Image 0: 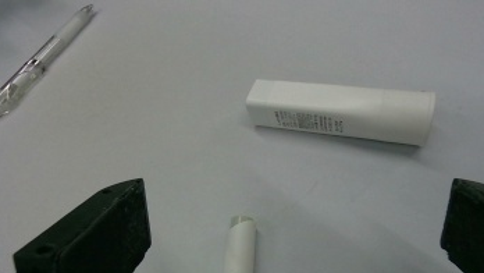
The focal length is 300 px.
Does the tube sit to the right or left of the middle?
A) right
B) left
A) right
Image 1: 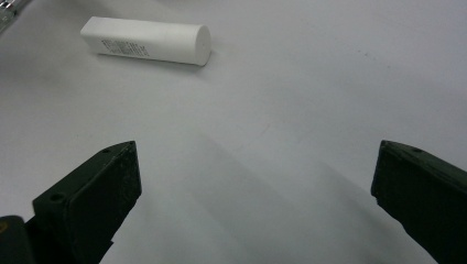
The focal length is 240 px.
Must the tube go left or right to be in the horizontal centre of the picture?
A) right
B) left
A) right
